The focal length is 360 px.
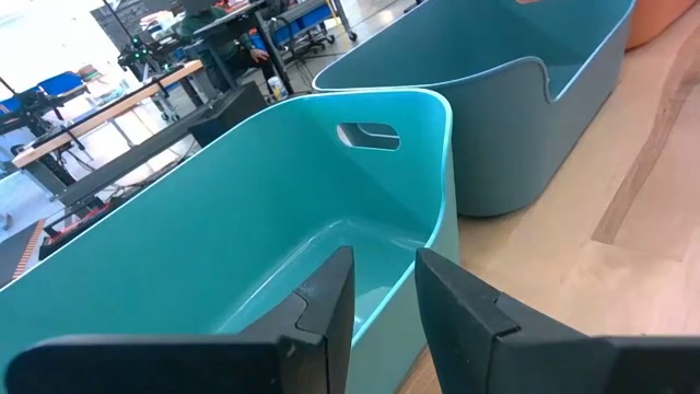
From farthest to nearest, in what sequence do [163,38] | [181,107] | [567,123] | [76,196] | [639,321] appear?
[181,107], [163,38], [76,196], [567,123], [639,321]

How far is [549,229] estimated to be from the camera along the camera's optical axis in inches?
9.30

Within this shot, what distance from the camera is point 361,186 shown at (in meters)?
0.287

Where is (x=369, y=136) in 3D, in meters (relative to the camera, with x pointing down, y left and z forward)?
(-0.047, -0.012, 0.264)

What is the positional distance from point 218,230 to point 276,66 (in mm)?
3377

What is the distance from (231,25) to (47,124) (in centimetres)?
143.9

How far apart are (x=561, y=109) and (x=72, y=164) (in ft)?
9.445

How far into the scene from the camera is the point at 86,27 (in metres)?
3.149

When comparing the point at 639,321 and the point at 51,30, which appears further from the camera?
the point at 51,30

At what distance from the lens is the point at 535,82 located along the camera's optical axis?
7.58 inches

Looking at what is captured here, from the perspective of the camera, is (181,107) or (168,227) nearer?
(168,227)

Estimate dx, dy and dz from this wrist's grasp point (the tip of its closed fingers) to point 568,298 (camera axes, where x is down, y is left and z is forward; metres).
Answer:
(0.036, -0.111, 0.087)

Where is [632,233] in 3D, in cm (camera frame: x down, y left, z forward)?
(2.0, -16.8, 21.1)

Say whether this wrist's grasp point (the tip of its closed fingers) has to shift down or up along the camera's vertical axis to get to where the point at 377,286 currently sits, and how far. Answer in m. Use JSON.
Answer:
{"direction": "down", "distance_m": 0.043}

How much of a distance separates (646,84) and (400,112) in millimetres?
261

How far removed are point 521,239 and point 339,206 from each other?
0.148 meters

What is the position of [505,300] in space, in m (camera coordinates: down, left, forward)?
(0.020, -0.031, 0.071)

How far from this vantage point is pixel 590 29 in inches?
13.58

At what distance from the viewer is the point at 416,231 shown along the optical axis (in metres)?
0.274

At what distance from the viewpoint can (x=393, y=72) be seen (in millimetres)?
365

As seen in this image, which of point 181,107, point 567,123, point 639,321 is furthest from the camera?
point 181,107

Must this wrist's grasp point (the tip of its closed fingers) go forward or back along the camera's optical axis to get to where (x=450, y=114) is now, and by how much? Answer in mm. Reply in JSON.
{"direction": "forward", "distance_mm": 50}

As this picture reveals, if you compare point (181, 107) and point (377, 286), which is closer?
point (377, 286)

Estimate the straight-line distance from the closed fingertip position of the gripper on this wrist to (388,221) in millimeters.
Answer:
181

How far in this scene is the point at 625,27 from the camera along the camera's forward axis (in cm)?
28.0

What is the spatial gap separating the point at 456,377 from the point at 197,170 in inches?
9.45

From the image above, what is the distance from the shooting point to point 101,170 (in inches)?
84.33
